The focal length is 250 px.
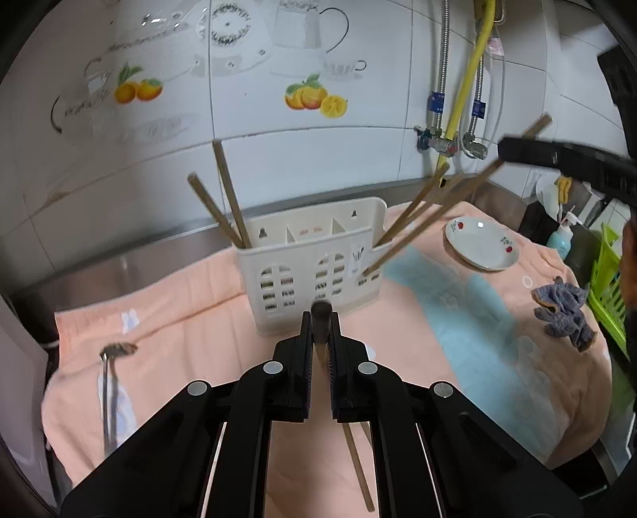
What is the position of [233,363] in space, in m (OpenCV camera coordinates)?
(-0.108, 0.131, 0.270)

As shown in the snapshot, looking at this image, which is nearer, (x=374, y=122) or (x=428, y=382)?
(x=428, y=382)

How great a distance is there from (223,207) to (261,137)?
11.3 centimetres

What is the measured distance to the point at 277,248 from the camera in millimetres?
230

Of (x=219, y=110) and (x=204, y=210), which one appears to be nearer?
(x=219, y=110)

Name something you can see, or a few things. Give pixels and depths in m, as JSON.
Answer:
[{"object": "caddy", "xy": [314, 274], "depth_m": 0.269}]

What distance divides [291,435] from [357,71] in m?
0.482

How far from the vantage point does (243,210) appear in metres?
0.342

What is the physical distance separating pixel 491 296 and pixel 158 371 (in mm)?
539

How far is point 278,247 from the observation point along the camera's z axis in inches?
9.05

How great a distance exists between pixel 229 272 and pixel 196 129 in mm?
202

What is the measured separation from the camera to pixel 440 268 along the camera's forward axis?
0.425 m

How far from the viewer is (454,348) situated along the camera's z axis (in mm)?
289

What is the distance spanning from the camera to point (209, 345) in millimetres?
287

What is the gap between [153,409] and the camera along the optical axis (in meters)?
0.201

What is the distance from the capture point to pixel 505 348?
0.276 metres

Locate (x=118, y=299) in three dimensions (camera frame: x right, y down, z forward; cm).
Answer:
(-31.2, 6.5, 27.8)

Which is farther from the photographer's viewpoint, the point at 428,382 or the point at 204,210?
the point at 204,210
